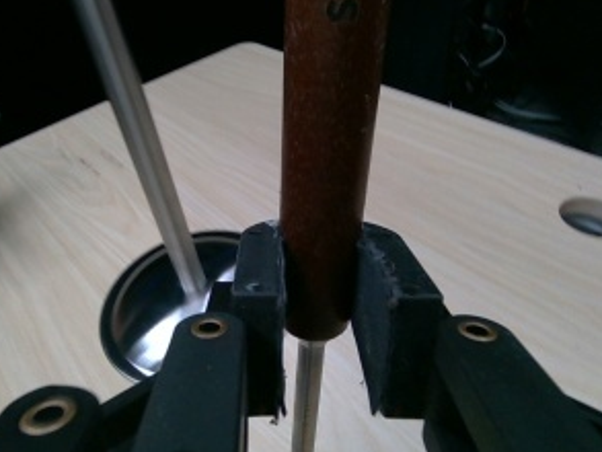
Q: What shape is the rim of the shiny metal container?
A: Its rim is round.
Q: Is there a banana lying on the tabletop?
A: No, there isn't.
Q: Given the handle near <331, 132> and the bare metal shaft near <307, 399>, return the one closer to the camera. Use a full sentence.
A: In the depth comparison of the handle near <331, 132> and the bare metal shaft near <307, 399>, the closer one is the handle.
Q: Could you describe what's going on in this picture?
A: A black gripper is holding a reddish-brown handle with a thin metal shaft coming out of its lower end. Behind it, a shiny metal bowl with a metal rod slanting into it sits on a pale wood-grain table. The area beyond the table is very dark.
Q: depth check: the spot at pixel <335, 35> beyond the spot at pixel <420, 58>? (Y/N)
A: N.
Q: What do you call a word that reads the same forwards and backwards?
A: It is called a palindrome.
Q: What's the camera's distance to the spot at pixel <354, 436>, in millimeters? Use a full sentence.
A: Along the camera's viewing axis, the spot at pixel <354, 436> is 260 millimetres out.
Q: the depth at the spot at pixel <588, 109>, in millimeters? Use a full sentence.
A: The image puts the spot at pixel <588, 109> at a depth of 1521 millimetres.
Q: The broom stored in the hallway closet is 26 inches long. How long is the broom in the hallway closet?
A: 26 inches
